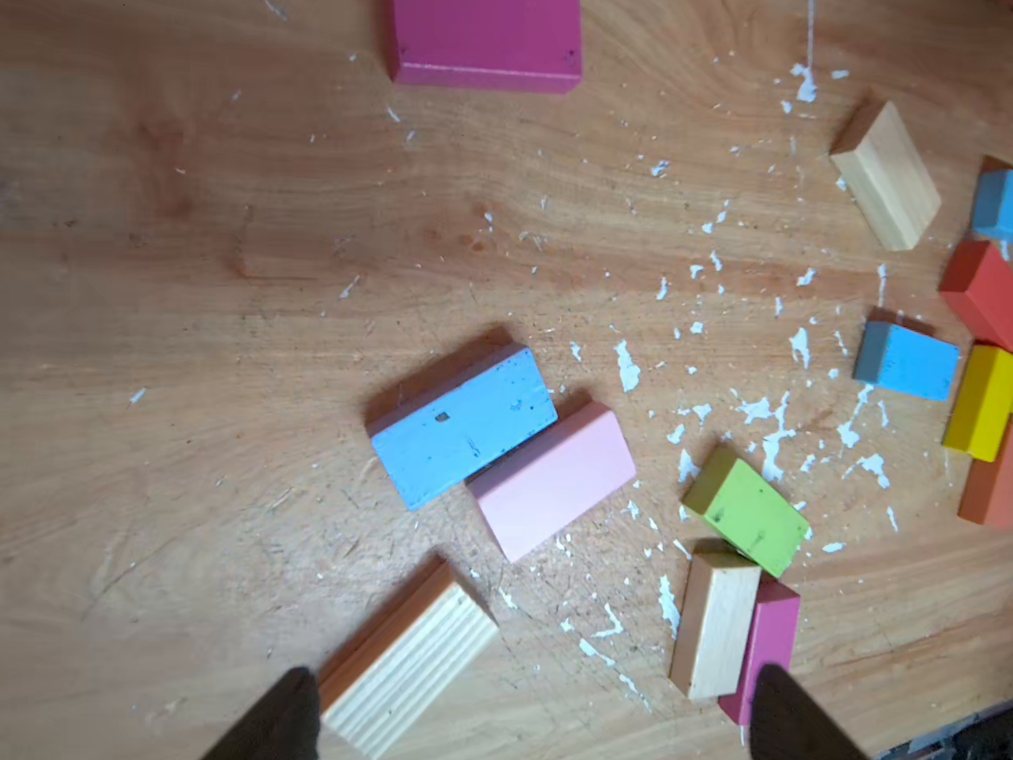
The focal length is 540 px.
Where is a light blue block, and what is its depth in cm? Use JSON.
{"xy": [457, 428], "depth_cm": 18.1}
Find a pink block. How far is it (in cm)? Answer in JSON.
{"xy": [570, 465], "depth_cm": 20.0}
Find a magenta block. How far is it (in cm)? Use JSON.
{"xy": [485, 26], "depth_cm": 16.3}
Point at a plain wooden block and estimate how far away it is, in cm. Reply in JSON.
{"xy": [876, 156], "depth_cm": 23.7}
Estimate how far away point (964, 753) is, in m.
0.373
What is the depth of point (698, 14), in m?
0.204
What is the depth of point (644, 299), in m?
0.217
